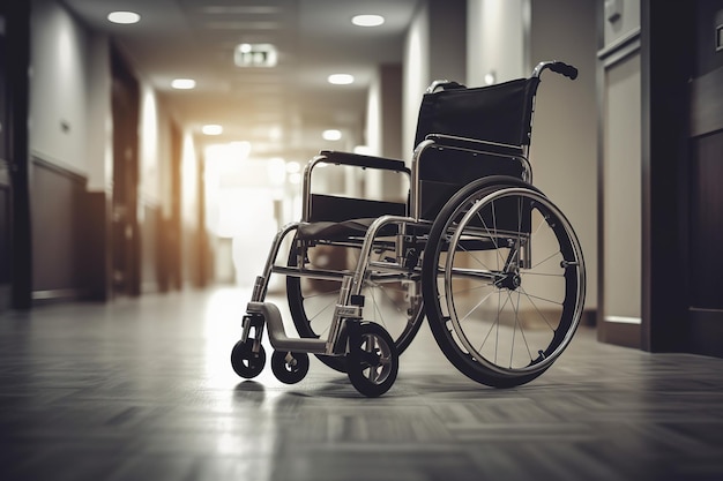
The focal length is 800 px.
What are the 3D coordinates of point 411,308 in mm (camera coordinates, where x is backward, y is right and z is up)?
(-2330, 147, -199)

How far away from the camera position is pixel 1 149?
5.30 m

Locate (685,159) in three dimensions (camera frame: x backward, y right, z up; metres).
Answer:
(-2.80, 1.14, 0.28)

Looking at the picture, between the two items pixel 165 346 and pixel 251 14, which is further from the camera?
pixel 251 14

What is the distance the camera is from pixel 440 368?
7.84 feet

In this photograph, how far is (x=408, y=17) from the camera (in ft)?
22.4

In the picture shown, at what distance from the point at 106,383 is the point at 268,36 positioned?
578 centimetres

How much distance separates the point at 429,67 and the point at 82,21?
10.6 ft

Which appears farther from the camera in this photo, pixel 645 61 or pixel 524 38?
pixel 524 38

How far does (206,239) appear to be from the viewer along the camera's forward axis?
1462 centimetres

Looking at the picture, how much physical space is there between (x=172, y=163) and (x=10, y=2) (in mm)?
6186

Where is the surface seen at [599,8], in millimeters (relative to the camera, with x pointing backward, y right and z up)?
(-3236, 966, 941)

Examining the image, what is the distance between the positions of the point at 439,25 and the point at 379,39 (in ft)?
5.25

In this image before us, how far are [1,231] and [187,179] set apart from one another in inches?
294

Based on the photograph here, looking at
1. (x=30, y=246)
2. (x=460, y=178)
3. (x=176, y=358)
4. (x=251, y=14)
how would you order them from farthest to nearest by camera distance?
(x=251, y=14), (x=30, y=246), (x=176, y=358), (x=460, y=178)

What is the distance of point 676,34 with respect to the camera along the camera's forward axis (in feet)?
9.25

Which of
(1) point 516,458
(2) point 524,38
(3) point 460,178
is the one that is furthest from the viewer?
(2) point 524,38

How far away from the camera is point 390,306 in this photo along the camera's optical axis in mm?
6402

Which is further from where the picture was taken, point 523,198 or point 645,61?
point 645,61

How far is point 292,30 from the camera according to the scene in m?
7.21

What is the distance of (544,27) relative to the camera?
13.3 feet

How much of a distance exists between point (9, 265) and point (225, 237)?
12855mm

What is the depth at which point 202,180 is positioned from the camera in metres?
14.4
